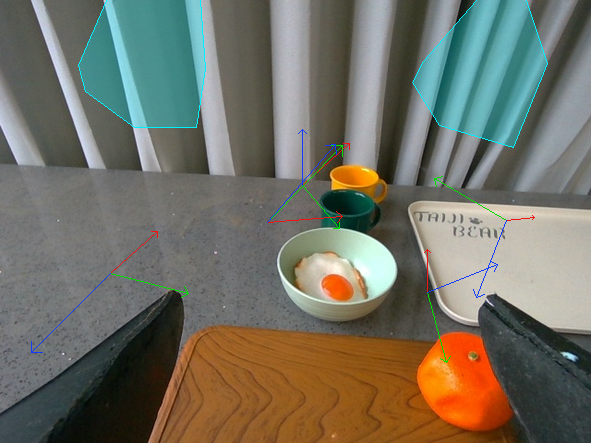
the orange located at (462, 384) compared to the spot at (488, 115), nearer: orange located at (462, 384)
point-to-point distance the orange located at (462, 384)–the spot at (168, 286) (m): 0.326
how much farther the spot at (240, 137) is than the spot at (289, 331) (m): 0.303
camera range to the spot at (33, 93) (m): 0.671
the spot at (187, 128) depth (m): 0.696
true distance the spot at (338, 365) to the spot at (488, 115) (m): 0.486
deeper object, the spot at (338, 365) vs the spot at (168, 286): spot at (168, 286)
